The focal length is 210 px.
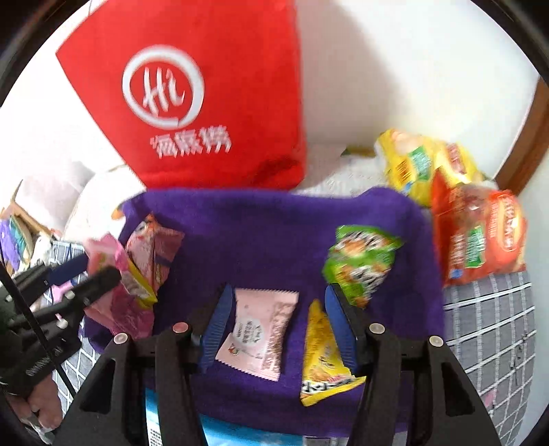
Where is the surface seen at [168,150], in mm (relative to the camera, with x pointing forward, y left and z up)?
(193, 118, 88)

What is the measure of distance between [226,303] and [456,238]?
0.202 meters

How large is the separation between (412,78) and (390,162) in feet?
0.444

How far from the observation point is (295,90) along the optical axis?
133 mm

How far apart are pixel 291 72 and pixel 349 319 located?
15.8 centimetres

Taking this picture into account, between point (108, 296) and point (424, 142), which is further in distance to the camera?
point (424, 142)

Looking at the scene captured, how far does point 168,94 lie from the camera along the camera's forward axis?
130 millimetres

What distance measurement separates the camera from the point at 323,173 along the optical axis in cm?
26.5

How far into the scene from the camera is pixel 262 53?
104 millimetres

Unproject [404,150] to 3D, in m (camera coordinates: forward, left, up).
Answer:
(0.203, -0.149, 0.098)

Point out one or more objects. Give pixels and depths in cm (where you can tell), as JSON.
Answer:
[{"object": "green packet", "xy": [360, 264], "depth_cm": 15.0}, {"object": "small pink packet", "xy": [259, 331], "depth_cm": 15.4}, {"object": "cloth", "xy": [257, 233], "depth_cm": 21.7}, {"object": "yellow packet", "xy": [323, 360], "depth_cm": 12.1}, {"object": "checked grey tablecloth", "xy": [491, 323]}]

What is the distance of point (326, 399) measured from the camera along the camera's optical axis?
0.134m

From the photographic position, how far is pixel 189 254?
0.216 metres

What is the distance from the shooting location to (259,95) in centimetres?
13.7

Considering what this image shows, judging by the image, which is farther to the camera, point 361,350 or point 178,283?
point 178,283

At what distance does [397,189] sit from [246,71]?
0.193 meters

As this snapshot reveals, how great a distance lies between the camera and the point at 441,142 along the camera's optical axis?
20.1 cm

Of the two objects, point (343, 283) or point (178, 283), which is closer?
point (343, 283)
